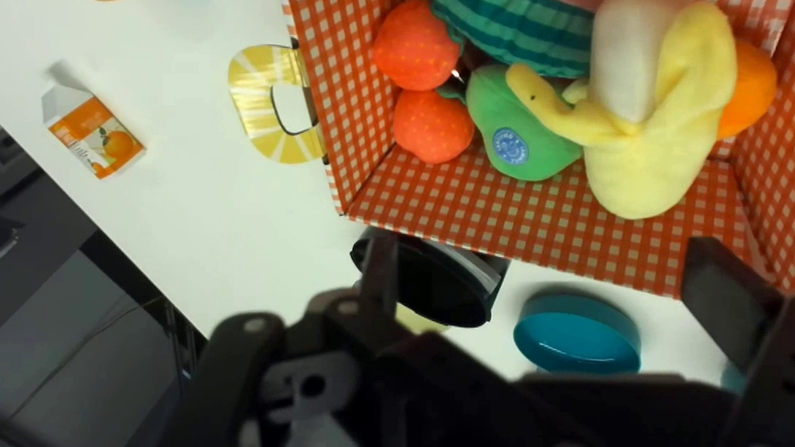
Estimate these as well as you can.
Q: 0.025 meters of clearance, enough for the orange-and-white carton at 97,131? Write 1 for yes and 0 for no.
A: 0
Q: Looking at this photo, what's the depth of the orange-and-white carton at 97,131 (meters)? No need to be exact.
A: 0.54 meters
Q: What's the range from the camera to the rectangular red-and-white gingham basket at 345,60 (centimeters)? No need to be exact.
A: 31 centimeters
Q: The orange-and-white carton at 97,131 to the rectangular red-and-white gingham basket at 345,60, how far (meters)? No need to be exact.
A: 0.37 meters
